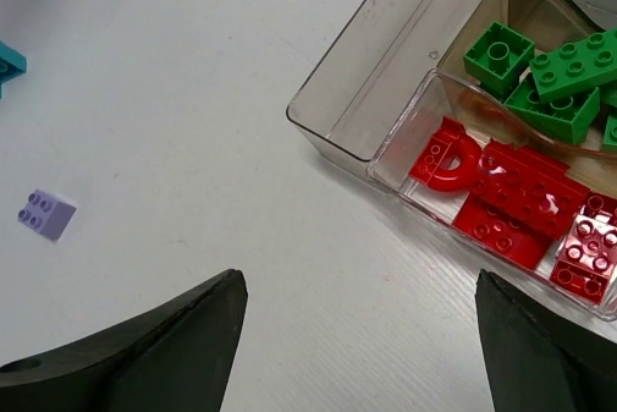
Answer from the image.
### If a divider is placed between the green four-stud lego at pixel (503, 51) and the lilac lego at pixel (47, 215), on which side of it in the image does the lilac lego at pixel (47, 215) end up, right or left?
Options: right | left
left

### In image pixels, stepping by dx = x of the lilac lego at pixel (47, 215) minus x of the green four-stud lego at pixel (503, 51) moves you which way, right or left?
Options: right | left
left

### If the robot collected items in top-down order as shown in the photo, which of the green four-stud lego at pixel (503, 51) or the lilac lego at pixel (47, 215) would be collected earlier?
Options: the green four-stud lego | the lilac lego
the green four-stud lego

